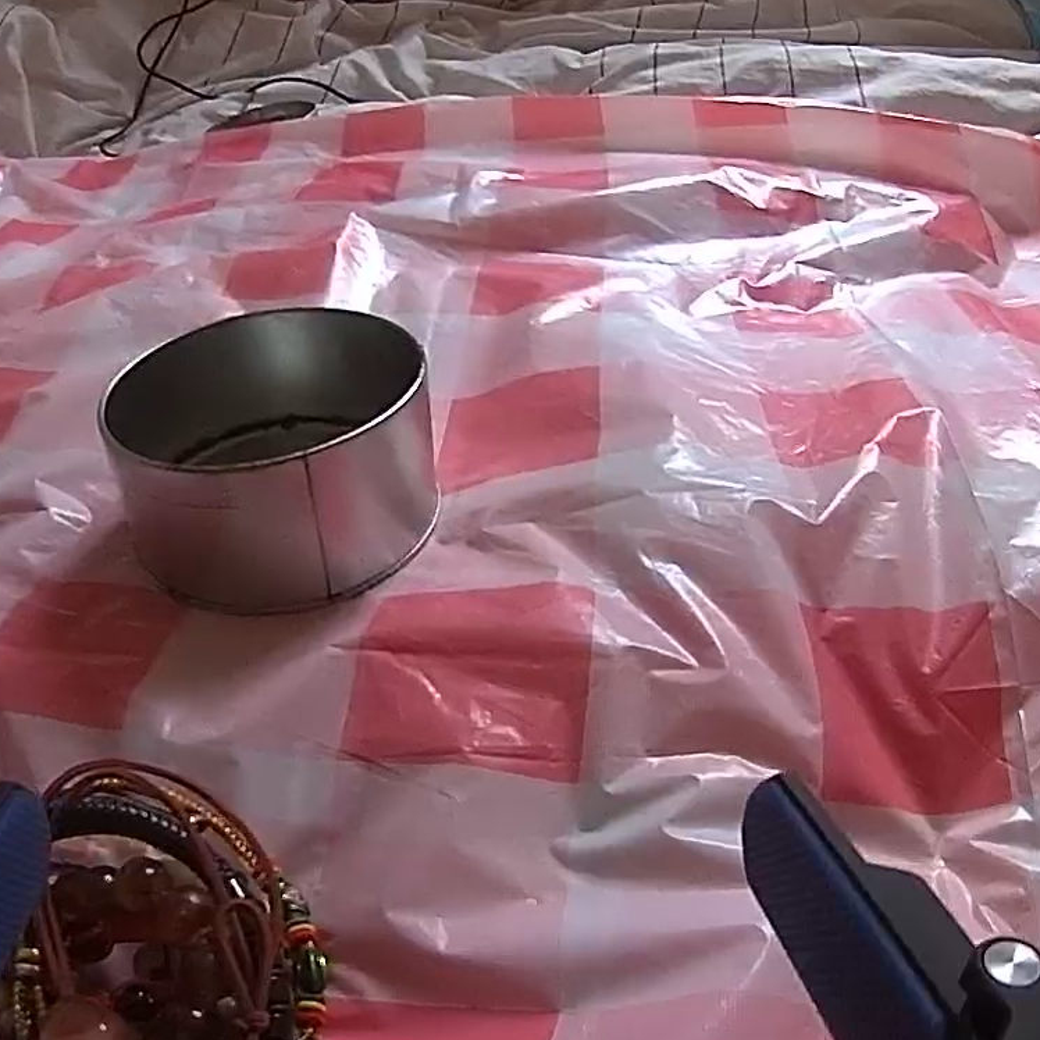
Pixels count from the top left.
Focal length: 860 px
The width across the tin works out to nine centimetres.
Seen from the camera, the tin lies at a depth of twenty-one centimetres.
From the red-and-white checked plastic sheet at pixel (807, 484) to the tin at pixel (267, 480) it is fifteen centimetres.
